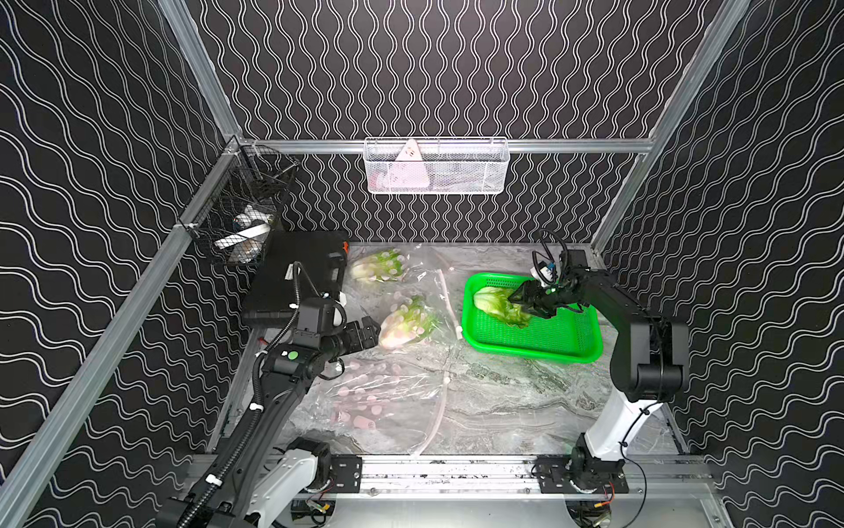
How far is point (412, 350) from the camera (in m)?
0.964
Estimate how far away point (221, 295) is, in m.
0.889
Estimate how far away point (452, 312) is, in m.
0.948
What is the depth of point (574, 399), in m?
0.873
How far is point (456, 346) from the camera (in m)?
0.969
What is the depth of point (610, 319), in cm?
61.3
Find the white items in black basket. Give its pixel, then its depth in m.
(247, 238), 0.737 m
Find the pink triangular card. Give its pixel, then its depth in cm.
(401, 175), 89.3 cm
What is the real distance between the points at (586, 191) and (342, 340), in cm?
92.6
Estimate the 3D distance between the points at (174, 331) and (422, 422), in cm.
60.6
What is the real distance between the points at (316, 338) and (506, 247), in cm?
84.4
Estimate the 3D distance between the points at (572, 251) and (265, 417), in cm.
73.2
